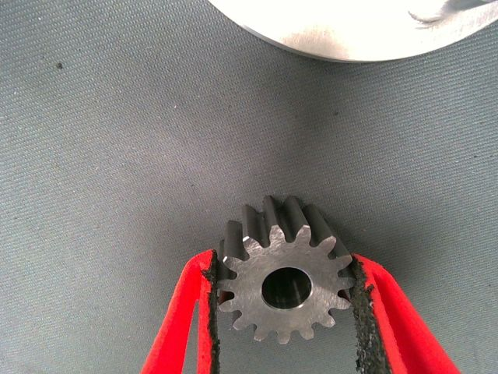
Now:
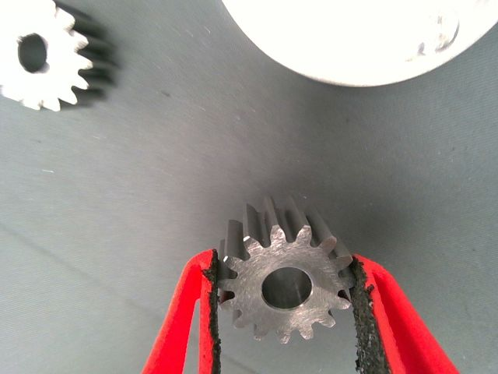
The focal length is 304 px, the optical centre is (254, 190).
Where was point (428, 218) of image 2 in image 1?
[437, 247]
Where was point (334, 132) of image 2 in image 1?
[316, 130]
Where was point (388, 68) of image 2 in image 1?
[398, 35]
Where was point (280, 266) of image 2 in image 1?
moved
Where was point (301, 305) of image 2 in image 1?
moved
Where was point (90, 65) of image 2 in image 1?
out of view
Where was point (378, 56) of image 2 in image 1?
[384, 15]
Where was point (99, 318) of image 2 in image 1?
out of view
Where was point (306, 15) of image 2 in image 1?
out of view
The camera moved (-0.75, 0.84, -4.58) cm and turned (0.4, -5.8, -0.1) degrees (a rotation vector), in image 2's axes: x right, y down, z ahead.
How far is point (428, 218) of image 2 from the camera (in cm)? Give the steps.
Match in image 1: (437, 247)
Lens distortion: small
With the camera's turn undone = (437, 247) rotated by (-0.4, 5.8, 0.1) degrees = (482, 254)
Parallax in x = 482 - 428 = 54 px
Pixels from centre = 482 - 254 = 228 px
Depth = (focal length * move right - pixels from centre * move ahead) / parallax = (304 * (-0.75) - 228 * (-4.58)) / 54 = (-228 - (-1044.24)) / 54 = 816.24 / 54 = 15.1 cm
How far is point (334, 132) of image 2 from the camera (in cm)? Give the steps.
Match in image 1: (316, 130)
Lens distortion: small
With the camera's turn undone = (316, 130) rotated by (-0.4, 5.8, 0.1) degrees = (349, 131)
Parallax in x = 349 - 334 = 15 px
Pixels from centre = 349 - 254 = 95 px
Depth = (focal length * move right - pixels from centre * move ahead) / parallax = (304 * (-0.75) - 95 * (-4.58)) / 15 = (-228 - (-435.1)) / 15 = 207.1 / 15 = 13.8 cm
